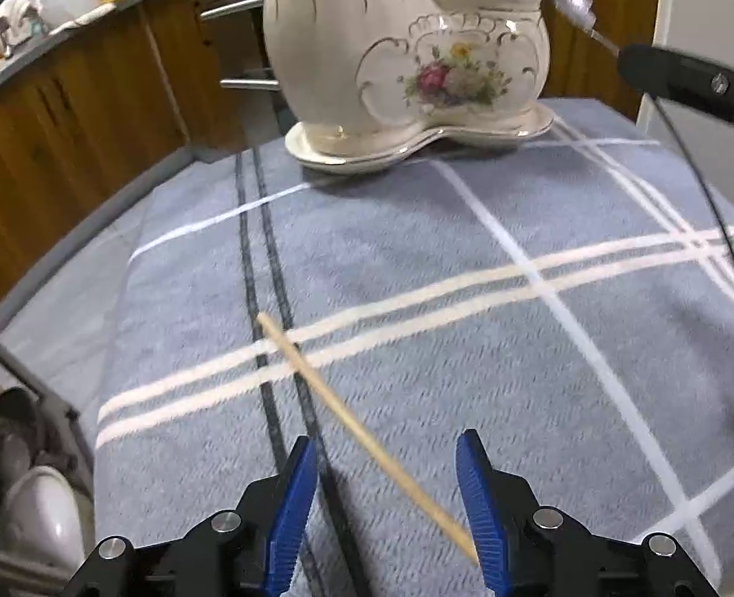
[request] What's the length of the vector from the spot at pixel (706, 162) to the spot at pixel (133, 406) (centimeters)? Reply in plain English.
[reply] About 48.9 cm, straight-line.
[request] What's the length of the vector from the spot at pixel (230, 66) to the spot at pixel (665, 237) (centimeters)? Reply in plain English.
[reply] About 110.1 cm, straight-line.
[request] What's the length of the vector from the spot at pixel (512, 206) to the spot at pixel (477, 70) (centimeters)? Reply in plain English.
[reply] About 8.4 cm, straight-line.
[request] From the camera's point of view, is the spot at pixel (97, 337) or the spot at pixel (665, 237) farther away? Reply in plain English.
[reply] The more distant is the spot at pixel (97, 337).
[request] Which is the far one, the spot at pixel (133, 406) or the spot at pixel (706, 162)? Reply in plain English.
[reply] the spot at pixel (706, 162)
